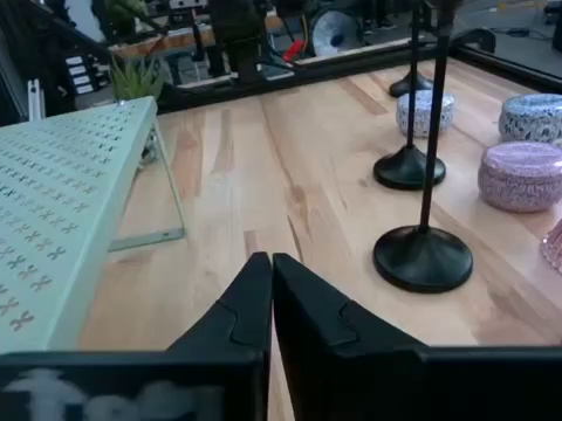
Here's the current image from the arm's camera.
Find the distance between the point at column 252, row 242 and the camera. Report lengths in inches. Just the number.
13.6

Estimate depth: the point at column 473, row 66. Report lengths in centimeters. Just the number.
64.7

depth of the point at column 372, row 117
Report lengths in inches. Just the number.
21.1

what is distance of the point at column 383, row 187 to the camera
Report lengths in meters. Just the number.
0.390

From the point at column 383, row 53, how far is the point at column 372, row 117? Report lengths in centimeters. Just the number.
26.7

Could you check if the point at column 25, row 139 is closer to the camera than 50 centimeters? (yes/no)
yes

